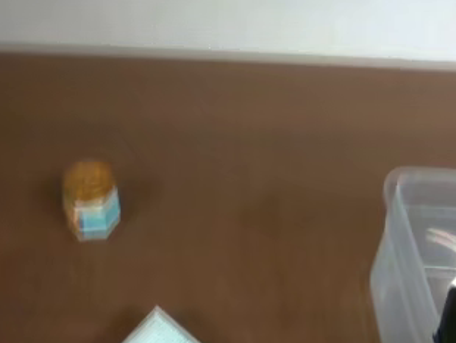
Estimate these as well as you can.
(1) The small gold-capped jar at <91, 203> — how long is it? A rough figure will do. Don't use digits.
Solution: three inches
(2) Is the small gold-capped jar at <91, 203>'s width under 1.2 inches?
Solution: nope
